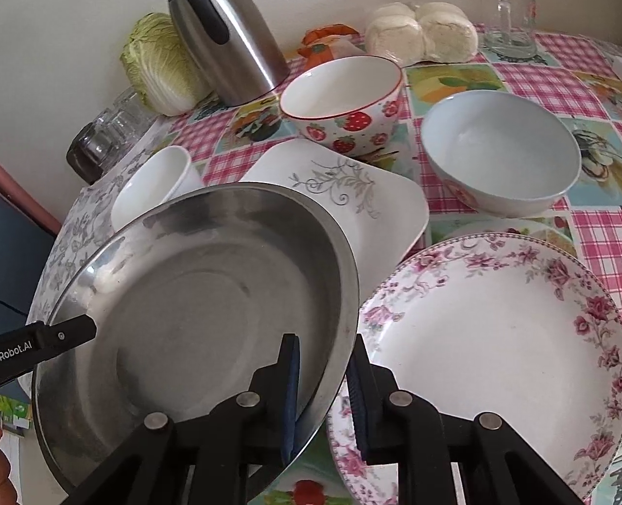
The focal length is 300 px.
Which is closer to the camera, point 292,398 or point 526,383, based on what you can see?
point 292,398

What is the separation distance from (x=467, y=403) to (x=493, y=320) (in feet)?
0.171

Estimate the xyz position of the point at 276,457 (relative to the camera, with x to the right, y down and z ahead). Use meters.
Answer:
(-0.009, 0.051, 0.062)

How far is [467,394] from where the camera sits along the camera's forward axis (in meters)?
0.138

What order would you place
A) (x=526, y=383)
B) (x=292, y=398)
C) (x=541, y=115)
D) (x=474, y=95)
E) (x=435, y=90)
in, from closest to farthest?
(x=292, y=398) → (x=526, y=383) → (x=541, y=115) → (x=474, y=95) → (x=435, y=90)

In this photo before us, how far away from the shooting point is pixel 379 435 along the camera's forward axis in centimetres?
6.5

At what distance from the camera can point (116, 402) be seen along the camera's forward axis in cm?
14.7

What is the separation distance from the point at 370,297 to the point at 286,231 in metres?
0.062

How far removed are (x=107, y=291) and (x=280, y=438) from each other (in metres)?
0.204

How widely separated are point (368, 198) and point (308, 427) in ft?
0.557

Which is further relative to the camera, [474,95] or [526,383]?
[474,95]

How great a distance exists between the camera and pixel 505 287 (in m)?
0.155

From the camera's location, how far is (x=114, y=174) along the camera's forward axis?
50.3 centimetres

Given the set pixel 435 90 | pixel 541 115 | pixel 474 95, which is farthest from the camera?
pixel 435 90

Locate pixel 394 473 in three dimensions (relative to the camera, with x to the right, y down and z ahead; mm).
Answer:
(45, 121, 126)

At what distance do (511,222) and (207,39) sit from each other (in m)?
0.436

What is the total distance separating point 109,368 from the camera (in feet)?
0.538

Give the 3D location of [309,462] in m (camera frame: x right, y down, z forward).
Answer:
(-0.002, 0.129, 0.150)

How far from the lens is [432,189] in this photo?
22.0 centimetres

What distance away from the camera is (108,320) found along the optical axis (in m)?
0.187

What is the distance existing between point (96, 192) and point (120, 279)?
0.472 metres

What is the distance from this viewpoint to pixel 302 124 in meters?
0.230

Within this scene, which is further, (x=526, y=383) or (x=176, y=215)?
(x=176, y=215)
